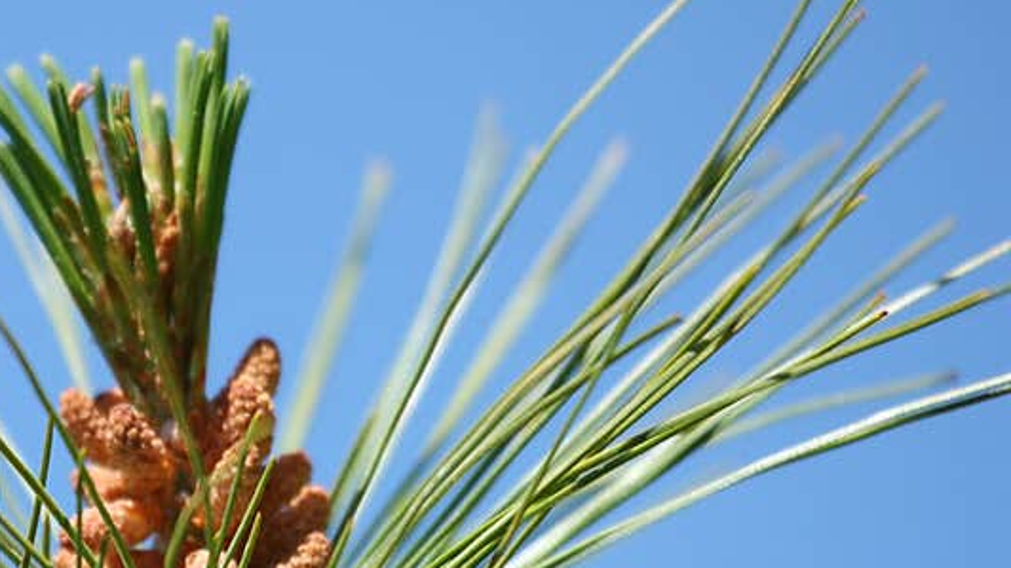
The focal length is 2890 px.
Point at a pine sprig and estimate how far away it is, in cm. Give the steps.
Position in the image: (130, 206)
Edges: (99, 73), (168, 418)
Size in pixels = sqrt((168 - 99)**2 + (418 - 73)**2) = 352 px
Actual size ~ 5.0 cm
Distance from the camera = focal length * actual size / size in pixels = 2890 * 5.0 / 352 = 41.1 cm
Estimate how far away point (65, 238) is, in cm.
41.2
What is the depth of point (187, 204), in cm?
40.9
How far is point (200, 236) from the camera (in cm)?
41.2
